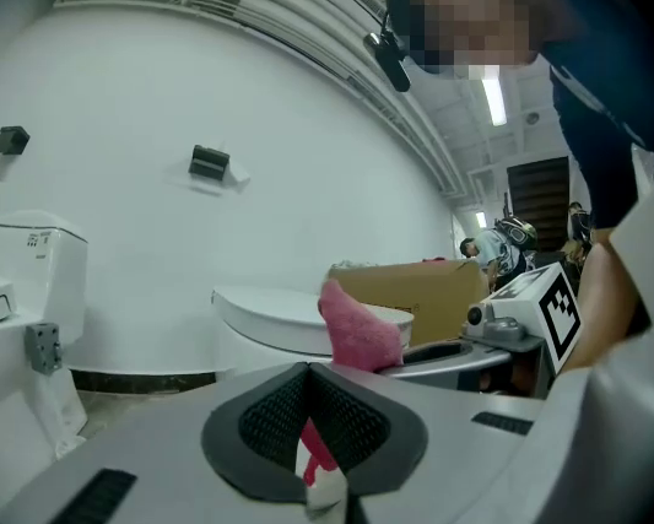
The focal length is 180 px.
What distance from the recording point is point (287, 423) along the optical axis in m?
0.070

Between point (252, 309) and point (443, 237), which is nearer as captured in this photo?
point (252, 309)

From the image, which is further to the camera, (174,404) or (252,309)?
(252,309)

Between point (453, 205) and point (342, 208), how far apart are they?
3833mm

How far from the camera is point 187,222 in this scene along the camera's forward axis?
0.671 meters

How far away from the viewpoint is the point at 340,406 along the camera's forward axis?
69mm

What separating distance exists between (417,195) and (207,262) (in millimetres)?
2585

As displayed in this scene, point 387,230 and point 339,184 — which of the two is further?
point 387,230

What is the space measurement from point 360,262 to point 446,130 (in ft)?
8.431

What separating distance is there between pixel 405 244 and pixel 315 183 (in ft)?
4.124

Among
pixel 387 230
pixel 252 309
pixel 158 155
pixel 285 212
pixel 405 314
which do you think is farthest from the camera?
pixel 387 230

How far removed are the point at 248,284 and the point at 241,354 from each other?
2.073ft

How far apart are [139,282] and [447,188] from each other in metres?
4.317

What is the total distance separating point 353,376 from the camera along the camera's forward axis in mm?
86

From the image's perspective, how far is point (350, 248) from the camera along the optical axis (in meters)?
1.341

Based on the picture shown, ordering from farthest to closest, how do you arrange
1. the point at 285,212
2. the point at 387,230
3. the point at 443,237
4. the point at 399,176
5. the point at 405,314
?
the point at 443,237 → the point at 399,176 → the point at 387,230 → the point at 285,212 → the point at 405,314

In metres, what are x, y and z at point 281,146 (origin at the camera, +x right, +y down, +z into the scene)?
(-0.265, -0.711, 1.017)

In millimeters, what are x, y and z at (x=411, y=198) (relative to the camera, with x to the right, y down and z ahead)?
(1074, -808, 2213)

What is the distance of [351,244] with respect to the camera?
1.355m

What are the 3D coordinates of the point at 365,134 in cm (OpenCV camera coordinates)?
(39.8, -127.6, 166.0)

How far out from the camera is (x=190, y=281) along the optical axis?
2.184ft

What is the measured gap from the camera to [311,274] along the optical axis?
3.578 ft

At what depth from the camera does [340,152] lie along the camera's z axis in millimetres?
1370
